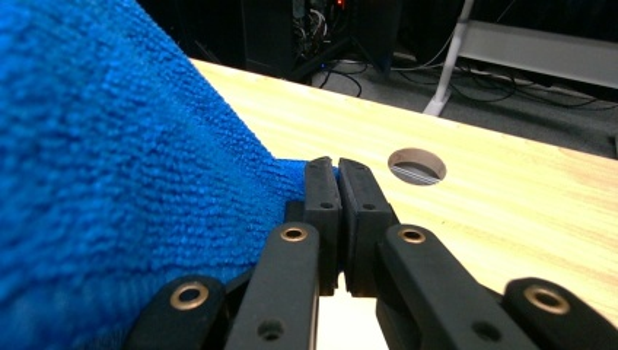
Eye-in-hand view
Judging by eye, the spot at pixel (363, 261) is 81 millimetres from the camera.
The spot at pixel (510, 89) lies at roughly 1592 millimetres from the camera.
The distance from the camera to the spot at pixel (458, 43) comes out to 1278 millimetres.
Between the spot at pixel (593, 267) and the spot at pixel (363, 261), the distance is 214 millimetres.
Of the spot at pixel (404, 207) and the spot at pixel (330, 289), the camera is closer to the spot at pixel (330, 289).
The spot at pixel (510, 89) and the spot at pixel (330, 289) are 1877 millimetres apart.
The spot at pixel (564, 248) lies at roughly 214 millimetres from the camera.
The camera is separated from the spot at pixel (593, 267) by 204 millimetres.
